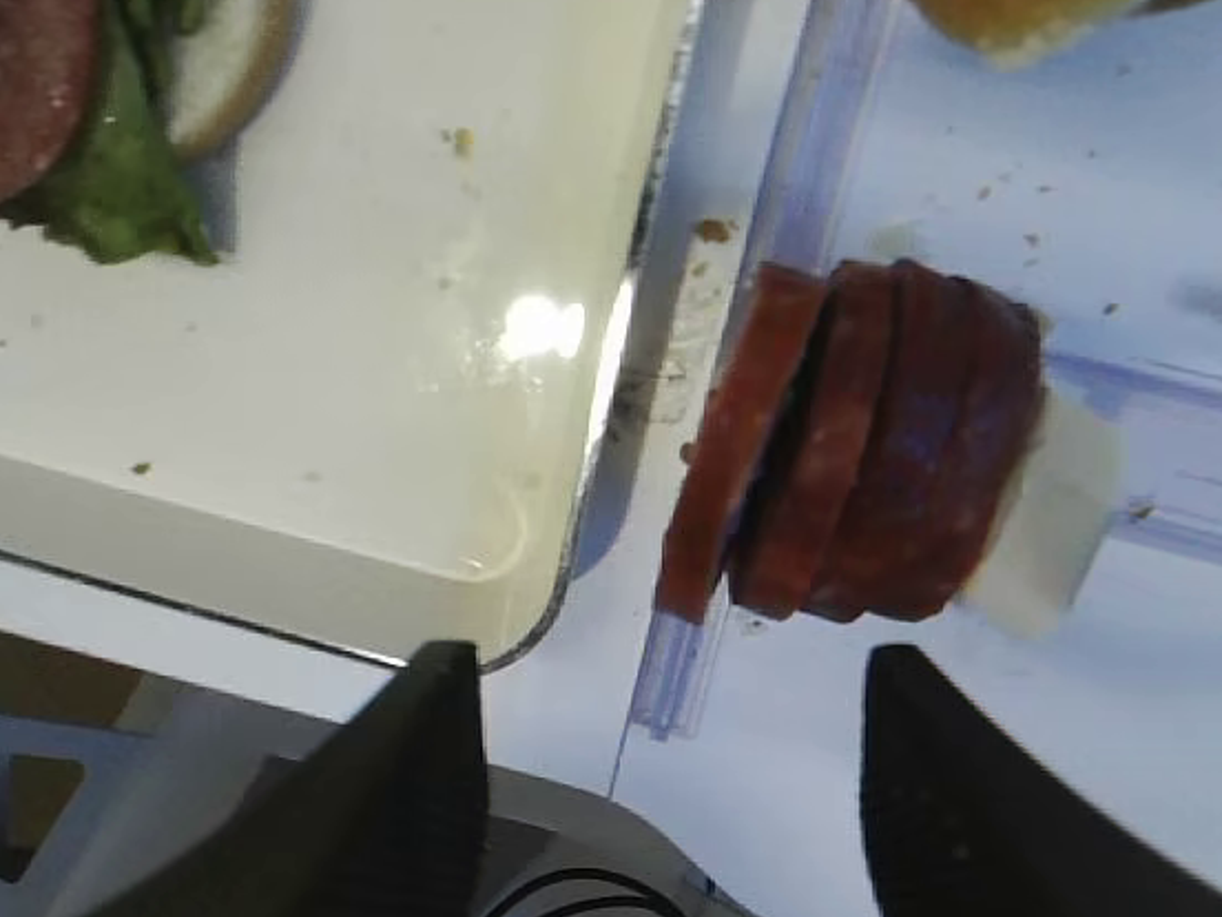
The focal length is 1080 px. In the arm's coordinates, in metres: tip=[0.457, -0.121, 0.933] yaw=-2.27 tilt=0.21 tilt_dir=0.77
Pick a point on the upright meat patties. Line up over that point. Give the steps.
Upright meat patties: pixel (868, 450)
Spot straight below the gripper: (740, 530)
Error right in the image ≈ 0.018 m
Error up in the image ≈ 0.013 m
Image right, in the arm's axes = (cos(yaw), sin(yaw)) = (cos(-2.27), sin(-2.27)) = (-0.644, -0.765)
Image up, in the arm's axes = (-sin(yaw), cos(yaw)) = (0.765, -0.644)
Move = error right × image right + error up × image up = 0.018 × (-0.644, -0.765) + 0.013 × (0.765, -0.644) = (-0.002, -0.022) m
Target = tip + move = (0.457, -0.121) + (-0.002, -0.022) = (0.455, -0.143) m
Length of the move = √((-0.002)² + (-0.022)²) = 0.022 m
Lined up to begin with (within 0.02 m)? 0.022 ≥ 0.02, so no
